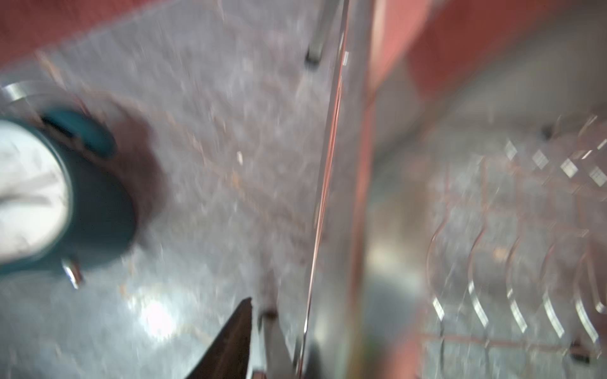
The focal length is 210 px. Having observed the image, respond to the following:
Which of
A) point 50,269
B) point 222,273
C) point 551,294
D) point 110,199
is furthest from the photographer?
point 551,294

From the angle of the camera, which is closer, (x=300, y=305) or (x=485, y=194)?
(x=300, y=305)

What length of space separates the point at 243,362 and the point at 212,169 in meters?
0.13

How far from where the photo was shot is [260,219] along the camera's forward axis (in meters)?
0.17

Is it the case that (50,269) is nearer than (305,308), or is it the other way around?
(50,269)

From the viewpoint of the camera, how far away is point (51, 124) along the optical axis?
11.0cm

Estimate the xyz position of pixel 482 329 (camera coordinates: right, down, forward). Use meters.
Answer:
(0.165, 0.120, 0.193)

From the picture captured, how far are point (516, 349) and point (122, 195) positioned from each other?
352 millimetres

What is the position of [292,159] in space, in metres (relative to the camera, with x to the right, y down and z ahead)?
(-0.008, -0.023, 0.189)

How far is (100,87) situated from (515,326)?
41.1 cm

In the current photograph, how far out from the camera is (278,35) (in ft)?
0.70

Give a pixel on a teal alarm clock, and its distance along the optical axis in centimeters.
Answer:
[49,196], 9.9 centimeters

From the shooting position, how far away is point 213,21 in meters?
0.20

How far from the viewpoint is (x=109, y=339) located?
0.447 ft

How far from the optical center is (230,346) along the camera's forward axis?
68 mm

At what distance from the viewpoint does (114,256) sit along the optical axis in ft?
0.45

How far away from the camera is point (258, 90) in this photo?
19.5 centimetres

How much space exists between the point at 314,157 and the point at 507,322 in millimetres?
232
